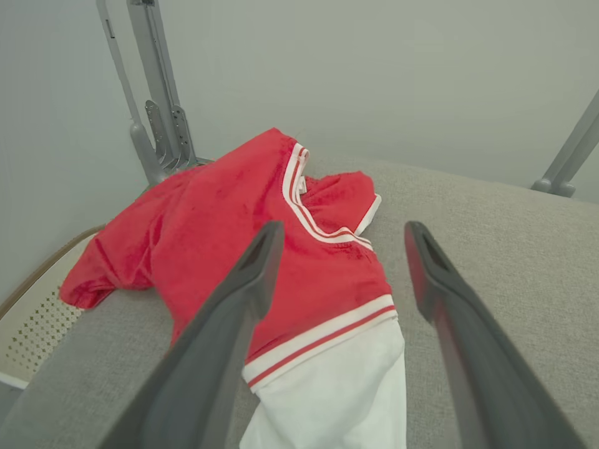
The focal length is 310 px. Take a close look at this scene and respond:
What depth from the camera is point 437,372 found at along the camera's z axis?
0.785 feet

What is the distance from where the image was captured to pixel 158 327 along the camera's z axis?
280 millimetres

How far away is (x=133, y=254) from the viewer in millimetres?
293

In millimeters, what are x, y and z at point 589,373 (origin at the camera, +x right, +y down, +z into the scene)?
(250, 131, 231)

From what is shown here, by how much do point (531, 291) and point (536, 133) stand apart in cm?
53.4

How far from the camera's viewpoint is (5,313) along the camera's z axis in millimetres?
526

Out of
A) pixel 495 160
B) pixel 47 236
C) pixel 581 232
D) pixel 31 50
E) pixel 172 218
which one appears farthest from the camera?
pixel 495 160

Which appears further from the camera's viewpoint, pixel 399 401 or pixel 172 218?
pixel 172 218

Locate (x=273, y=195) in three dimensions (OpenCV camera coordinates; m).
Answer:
(-0.025, -0.030, 0.311)

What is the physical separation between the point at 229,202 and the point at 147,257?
0.288 feet

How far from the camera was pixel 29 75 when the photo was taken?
1.634 ft

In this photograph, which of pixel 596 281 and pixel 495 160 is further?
pixel 495 160

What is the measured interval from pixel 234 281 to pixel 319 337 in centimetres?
15.6

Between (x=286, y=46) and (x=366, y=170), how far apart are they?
0.41 metres

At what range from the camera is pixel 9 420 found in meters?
0.25

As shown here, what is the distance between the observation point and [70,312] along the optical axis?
1.842 ft

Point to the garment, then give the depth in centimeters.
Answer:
[215, 225], 26.3 centimeters

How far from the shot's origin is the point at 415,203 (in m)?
0.39
